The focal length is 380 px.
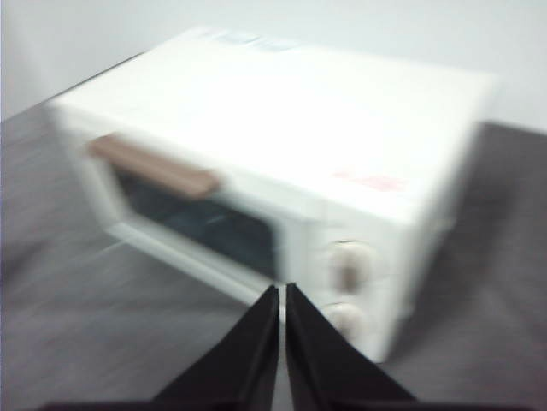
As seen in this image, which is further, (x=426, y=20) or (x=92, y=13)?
(x=92, y=13)

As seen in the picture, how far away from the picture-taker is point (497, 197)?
21.01 inches

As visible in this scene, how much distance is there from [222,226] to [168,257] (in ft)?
0.475

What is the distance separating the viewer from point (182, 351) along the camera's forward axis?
1.304ft

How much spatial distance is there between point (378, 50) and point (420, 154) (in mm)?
463

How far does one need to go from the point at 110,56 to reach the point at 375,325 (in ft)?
2.863

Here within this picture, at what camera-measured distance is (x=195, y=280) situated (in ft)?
1.523

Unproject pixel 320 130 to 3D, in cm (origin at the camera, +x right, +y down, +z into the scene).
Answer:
(3.2, -5.9, 30.7)

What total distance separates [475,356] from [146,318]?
342mm

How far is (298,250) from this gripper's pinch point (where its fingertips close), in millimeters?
177

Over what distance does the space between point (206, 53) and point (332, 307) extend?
0.314 m

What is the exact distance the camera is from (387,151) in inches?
11.00

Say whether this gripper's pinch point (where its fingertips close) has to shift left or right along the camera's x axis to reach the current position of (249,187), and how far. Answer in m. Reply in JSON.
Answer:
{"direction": "left", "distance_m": 0.023}

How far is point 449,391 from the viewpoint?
0.350 m

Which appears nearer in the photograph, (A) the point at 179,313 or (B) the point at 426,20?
(A) the point at 179,313

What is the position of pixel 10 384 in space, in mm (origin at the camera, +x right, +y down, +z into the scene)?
(-268, 179, 381)

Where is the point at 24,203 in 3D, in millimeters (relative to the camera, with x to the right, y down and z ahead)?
(-394, -1, 596)

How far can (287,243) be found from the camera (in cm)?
30.3

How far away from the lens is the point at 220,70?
1.332ft

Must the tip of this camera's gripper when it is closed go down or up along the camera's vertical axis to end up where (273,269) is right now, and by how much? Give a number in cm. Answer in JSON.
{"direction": "down", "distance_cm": 2.8}

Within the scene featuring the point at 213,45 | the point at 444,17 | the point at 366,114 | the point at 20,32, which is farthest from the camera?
the point at 20,32

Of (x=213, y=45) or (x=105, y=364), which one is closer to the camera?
(x=105, y=364)

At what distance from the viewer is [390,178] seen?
256 millimetres

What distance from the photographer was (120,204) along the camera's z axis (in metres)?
0.456

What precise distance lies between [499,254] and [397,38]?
38.8cm

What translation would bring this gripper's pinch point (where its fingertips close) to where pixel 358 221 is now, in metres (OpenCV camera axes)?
(0.048, -0.019, 0.120)

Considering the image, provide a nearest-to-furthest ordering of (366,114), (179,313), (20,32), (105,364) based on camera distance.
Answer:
(366,114), (105,364), (179,313), (20,32)
